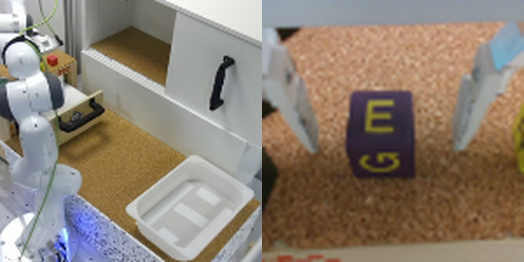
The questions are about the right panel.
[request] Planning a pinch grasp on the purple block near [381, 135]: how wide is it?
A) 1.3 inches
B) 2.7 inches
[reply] A
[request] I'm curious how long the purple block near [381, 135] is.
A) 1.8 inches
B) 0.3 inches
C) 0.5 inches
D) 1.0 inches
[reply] A
